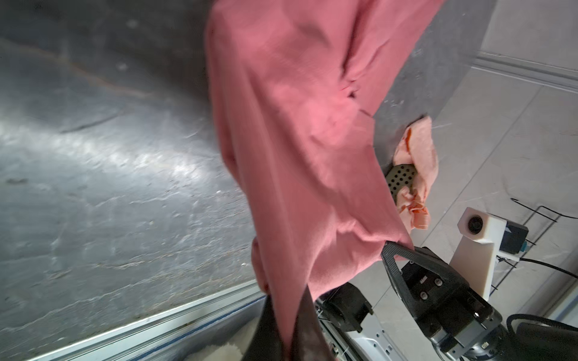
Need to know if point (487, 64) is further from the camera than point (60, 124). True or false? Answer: True
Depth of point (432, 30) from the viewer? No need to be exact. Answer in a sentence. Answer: Seen from the camera, point (432, 30) lies at a depth of 304 mm.
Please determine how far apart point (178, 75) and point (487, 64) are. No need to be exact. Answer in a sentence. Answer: The estimated distance from point (487, 64) to point (178, 75) is 928 mm.
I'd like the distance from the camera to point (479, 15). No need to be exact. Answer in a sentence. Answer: In this image, the depth of point (479, 15) is roughly 430 mm.
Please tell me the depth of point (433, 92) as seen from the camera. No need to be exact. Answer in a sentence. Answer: The camera sees point (433, 92) at a depth of 494 mm.
